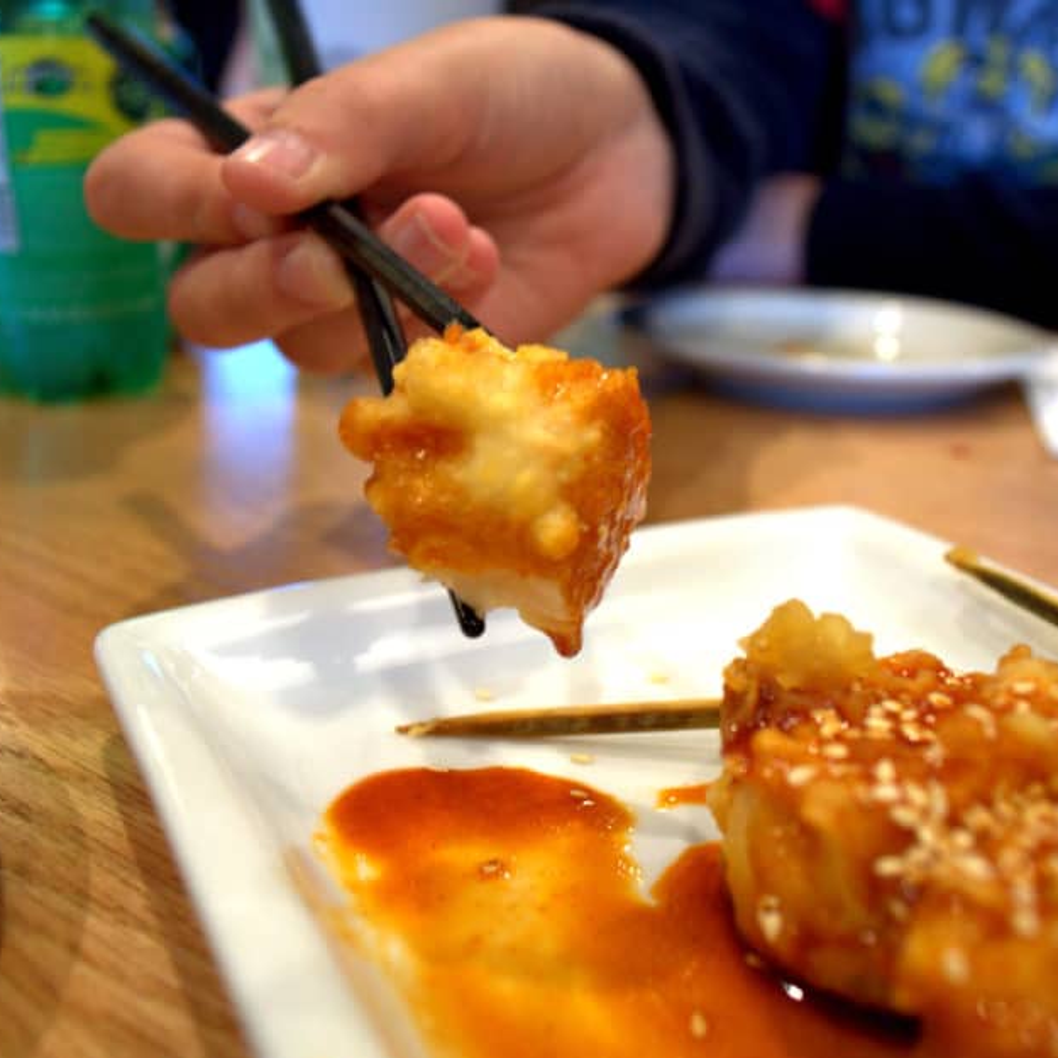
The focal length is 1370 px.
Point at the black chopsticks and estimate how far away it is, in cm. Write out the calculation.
Position in the image: (320, 219)
Edges: (102, 16), (483, 630)
Size in pixels = sqrt((483 - 102)^2 + (630 - 16)^2) = 723 px
True size: about 15.2 cm
Distance from the camera = focal length * true size / size in pixels = 1370 * 15.2 / 723 = 28.8 cm
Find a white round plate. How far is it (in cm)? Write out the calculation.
Position in the image: (838, 344)
Edges: (628, 320), (1038, 358)
Size in pixels = sqrt((1038 - 628)^2 + (358 - 320)^2) = 412 px
True size: about 15.3 cm
Distance from the camera = focal length * true size / size in pixels = 1370 * 15.3 / 412 = 50.9 cm
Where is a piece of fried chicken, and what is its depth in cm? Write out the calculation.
Position in the image: (508, 473)
Edges: (396, 368), (610, 571)
Size in pixels = sqrt((610 - 396)^2 + (571 - 368)^2) = 295 px
True size: about 4.9 cm
Distance from the camera = focal length * true size / size in pixels = 1370 * 4.9 / 295 = 22.8 cm
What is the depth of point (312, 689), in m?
0.259
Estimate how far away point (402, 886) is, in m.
0.221
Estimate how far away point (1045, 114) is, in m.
0.613
